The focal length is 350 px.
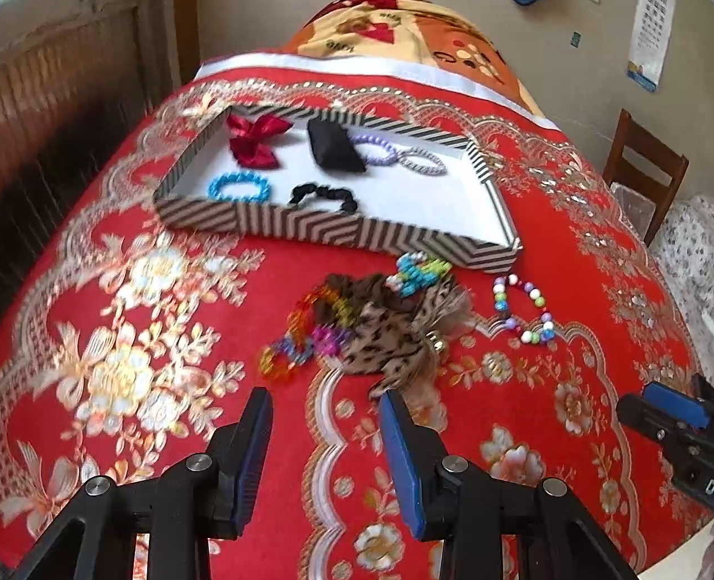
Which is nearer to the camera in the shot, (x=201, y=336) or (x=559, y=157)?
(x=201, y=336)

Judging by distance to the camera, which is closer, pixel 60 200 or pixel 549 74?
pixel 60 200

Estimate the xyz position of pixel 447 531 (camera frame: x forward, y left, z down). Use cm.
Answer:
(6.3, -2.3, 5.4)

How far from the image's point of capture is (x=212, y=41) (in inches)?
27.33

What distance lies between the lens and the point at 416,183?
38.7 cm

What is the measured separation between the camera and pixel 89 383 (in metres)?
0.183

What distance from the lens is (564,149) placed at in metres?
0.556

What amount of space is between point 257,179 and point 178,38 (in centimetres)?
66.0

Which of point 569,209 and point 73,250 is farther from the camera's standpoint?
point 569,209

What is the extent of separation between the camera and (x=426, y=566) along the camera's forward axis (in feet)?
0.498

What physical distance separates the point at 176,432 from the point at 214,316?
90 mm

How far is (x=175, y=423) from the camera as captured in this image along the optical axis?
0.182 metres

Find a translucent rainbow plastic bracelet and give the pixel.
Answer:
(292, 342)

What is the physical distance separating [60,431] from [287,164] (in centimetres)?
34.5

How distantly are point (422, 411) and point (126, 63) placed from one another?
784 mm

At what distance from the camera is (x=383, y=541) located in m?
0.160

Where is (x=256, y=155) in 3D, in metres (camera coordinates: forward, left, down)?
(0.355, 0.109, -0.153)

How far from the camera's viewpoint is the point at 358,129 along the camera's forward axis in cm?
43.0
